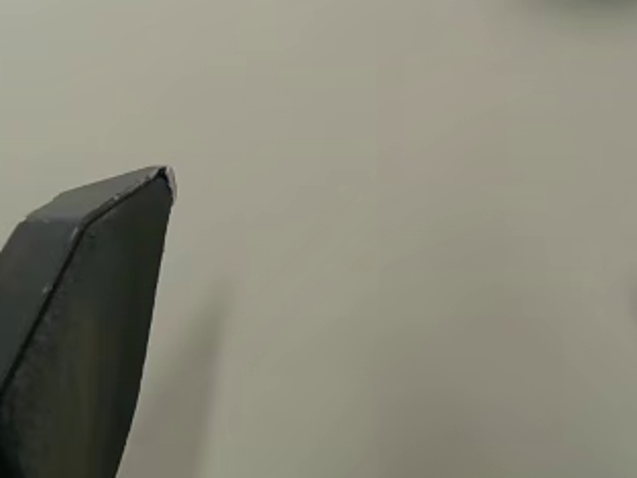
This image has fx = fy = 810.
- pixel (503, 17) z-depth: 210 mm.
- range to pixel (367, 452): 118 mm.
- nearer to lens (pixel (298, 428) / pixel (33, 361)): Pixel (33, 361).
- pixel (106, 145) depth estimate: 179 mm.
